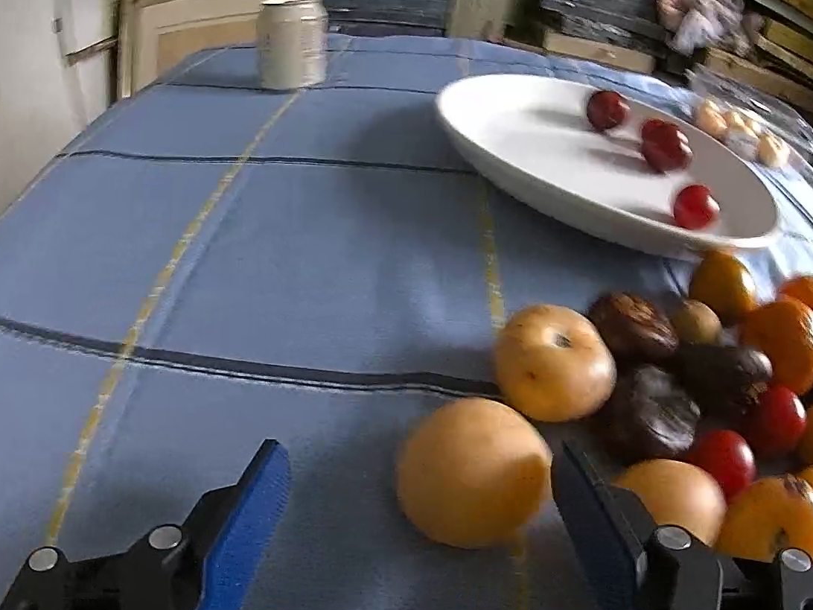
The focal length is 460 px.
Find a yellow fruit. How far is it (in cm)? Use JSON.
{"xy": [471, 471], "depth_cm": 11.5}
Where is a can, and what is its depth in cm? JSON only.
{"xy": [293, 27], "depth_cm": 32.7}
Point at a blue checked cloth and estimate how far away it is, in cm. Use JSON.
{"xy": [231, 266], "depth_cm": 20.2}
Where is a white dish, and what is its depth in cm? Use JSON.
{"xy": [525, 135], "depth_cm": 32.1}
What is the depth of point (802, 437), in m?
0.138
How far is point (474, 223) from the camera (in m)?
0.241
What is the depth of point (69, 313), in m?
0.169
